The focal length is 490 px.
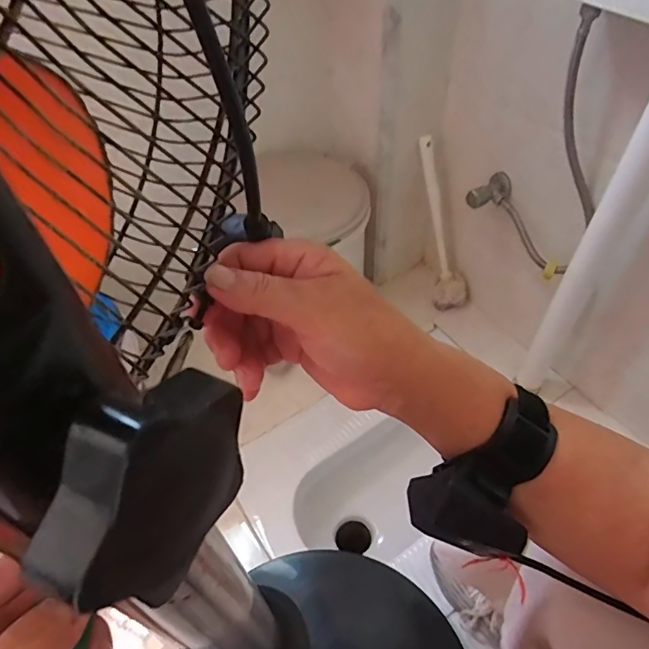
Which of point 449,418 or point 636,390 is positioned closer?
point 449,418

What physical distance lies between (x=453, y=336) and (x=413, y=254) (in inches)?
7.89

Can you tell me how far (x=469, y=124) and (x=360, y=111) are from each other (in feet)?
0.63

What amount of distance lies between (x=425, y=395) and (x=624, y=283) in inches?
25.96

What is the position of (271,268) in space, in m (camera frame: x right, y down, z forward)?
(-0.026, -0.028, 0.250)

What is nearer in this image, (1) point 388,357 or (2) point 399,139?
(1) point 388,357

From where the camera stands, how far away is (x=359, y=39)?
803 millimetres

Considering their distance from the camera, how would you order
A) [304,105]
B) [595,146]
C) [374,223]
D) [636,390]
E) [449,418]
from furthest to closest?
[374,223] > [304,105] > [636,390] > [595,146] > [449,418]

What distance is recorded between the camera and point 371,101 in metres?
0.86

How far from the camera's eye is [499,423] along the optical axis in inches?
10.23

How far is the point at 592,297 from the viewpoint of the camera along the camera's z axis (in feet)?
2.65

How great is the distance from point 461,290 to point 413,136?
33.9 cm

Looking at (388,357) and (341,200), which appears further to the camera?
(341,200)

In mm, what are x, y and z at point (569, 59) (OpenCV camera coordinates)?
(319, -342, 643)

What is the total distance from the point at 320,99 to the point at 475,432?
799 millimetres

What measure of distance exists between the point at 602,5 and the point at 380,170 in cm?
44.5

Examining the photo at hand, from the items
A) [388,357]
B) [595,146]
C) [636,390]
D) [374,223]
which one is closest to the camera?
[388,357]

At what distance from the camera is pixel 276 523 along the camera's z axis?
0.82 meters

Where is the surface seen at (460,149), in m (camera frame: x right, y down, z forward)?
(0.250, -0.317, 0.902)

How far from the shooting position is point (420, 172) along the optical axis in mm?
950

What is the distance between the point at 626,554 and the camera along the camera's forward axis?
10.48 inches

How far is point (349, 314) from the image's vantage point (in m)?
0.23

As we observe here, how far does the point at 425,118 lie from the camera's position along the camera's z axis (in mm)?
892
